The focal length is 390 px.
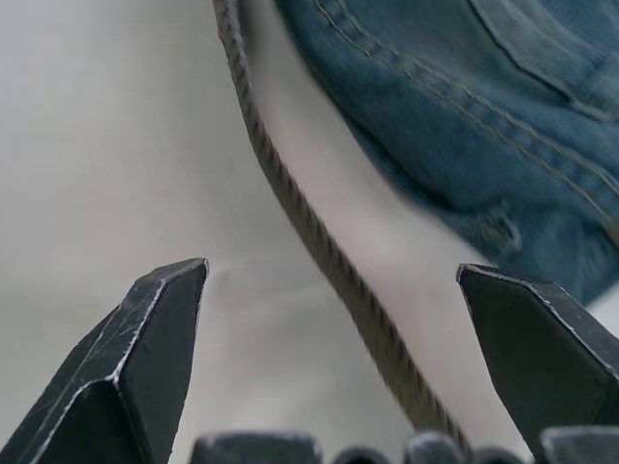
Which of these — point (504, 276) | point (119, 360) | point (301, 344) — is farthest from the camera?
point (301, 344)

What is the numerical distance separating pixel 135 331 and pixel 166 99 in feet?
0.28

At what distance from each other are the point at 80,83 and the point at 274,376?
0.349 ft

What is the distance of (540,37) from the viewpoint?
0.461 feet

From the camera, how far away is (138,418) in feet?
0.20

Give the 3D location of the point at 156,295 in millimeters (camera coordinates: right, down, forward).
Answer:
(-28, 12, 72)

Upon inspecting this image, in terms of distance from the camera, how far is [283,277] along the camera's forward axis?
0.12 m

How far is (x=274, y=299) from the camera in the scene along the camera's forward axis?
118 millimetres

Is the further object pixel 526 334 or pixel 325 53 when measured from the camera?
pixel 325 53

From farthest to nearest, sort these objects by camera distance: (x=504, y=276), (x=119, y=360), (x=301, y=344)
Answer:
(x=301, y=344) > (x=504, y=276) > (x=119, y=360)

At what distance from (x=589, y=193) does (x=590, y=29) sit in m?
0.07

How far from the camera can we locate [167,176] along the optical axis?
0.12m

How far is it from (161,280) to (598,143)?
5.69 inches

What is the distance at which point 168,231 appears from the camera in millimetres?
116

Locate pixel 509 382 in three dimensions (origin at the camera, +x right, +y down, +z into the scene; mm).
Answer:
(43, 33, 83)

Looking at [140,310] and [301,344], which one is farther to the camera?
[301,344]

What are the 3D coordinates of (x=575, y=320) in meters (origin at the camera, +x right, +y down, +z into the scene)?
(0.046, 0.015, 0.066)

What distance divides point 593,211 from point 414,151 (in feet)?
0.21

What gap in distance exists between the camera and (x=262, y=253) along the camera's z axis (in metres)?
0.12

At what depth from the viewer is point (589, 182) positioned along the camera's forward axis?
12.5 cm

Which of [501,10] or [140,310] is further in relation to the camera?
[501,10]

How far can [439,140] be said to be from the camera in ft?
0.42

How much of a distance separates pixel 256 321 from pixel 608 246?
4.78 inches
